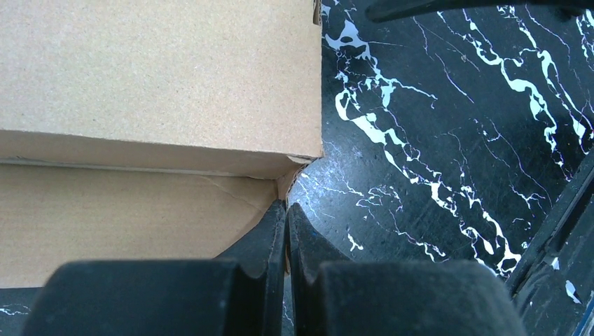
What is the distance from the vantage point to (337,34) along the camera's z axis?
0.719 ft

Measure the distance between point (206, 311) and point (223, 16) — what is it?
11.7cm

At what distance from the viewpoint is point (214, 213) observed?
170mm

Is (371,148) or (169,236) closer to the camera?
(169,236)

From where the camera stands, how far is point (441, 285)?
32 millimetres

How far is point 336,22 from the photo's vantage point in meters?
0.219

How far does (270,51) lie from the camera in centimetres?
12.3

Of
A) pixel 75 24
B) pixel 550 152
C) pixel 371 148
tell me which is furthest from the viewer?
pixel 550 152

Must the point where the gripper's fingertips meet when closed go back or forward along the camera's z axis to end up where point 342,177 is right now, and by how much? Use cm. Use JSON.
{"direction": "forward", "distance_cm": 6.5}

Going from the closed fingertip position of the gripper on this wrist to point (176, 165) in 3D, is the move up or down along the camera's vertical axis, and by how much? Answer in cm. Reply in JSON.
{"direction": "up", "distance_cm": 2.0}

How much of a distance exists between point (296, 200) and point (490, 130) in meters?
0.187

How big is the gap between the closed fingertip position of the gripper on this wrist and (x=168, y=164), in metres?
0.062

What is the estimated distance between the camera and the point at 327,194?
21.0cm

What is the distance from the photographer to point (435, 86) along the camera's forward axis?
24.4cm

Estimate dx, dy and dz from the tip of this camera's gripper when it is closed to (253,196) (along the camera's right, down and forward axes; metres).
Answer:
(-0.020, -0.003, 0.024)

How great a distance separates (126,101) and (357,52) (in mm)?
172

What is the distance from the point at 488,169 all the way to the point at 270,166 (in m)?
0.214

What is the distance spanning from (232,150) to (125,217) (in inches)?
3.41

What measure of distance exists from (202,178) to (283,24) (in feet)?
0.298

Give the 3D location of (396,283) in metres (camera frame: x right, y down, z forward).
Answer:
(0.011, 0.012, 0.032)

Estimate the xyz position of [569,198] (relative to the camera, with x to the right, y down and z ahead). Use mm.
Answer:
(268, 27, 289)

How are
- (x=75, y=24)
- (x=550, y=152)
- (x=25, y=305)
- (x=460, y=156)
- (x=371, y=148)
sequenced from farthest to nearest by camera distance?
(x=550, y=152)
(x=460, y=156)
(x=371, y=148)
(x=25, y=305)
(x=75, y=24)

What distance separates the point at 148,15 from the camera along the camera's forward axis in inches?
4.33

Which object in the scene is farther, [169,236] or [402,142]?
[402,142]

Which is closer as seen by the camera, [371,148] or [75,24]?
[75,24]

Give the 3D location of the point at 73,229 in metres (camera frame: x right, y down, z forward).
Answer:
(-0.112, 0.030, 0.154)

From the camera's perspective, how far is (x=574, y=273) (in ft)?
0.940
